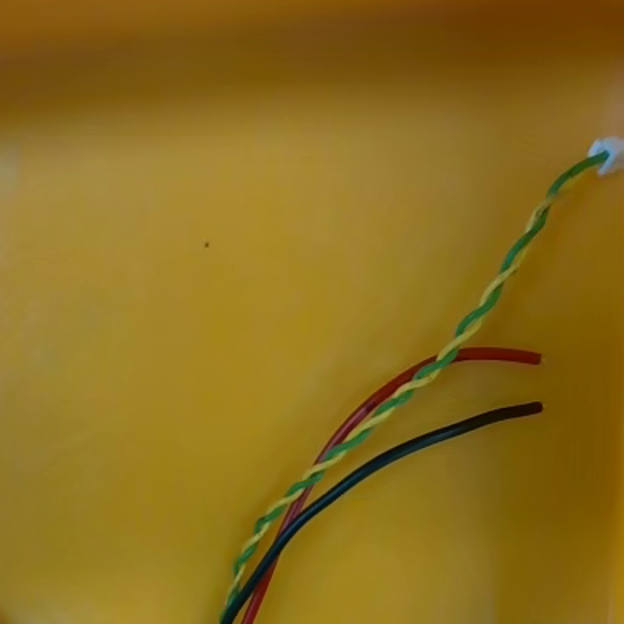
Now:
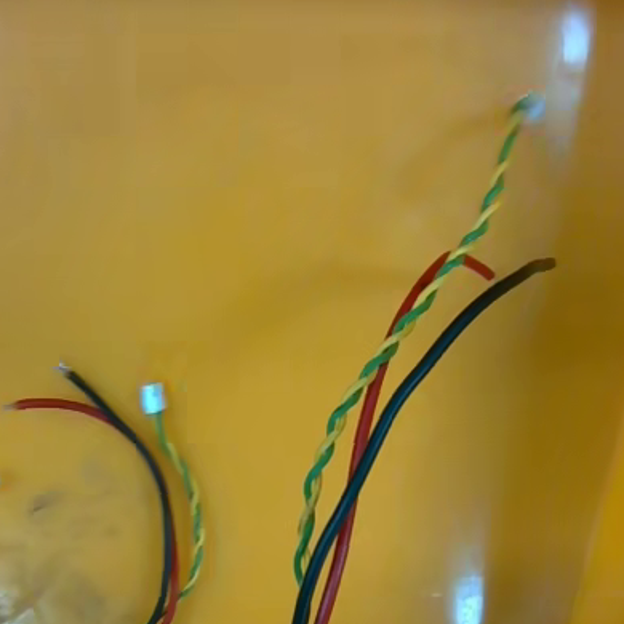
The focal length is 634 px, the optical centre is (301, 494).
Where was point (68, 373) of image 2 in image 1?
out of view
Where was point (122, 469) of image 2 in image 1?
out of view
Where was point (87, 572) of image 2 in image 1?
out of view
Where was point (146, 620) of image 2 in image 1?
out of view
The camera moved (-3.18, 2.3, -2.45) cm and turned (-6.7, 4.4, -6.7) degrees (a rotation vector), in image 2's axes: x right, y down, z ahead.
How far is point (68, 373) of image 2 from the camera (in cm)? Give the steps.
Same point in image 1: out of view, so can't triangulate
Depth ≈ 13.2 cm
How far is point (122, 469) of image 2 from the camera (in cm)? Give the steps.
Same point in image 1: out of view, so can't triangulate
Depth ≈ 14.3 cm
